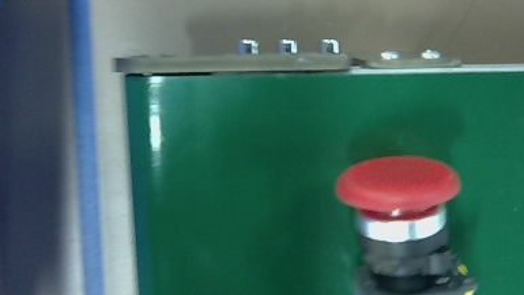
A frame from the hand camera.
- estimated depth of the red cap: 0.21 m
- the red cap actual length: 0.04 m
